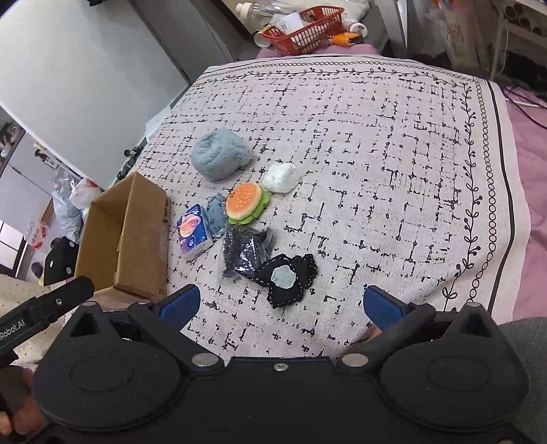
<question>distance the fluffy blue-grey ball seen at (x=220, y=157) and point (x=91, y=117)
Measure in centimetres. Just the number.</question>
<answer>123.5</answer>
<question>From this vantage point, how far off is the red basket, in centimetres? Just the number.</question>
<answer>45.7</answer>
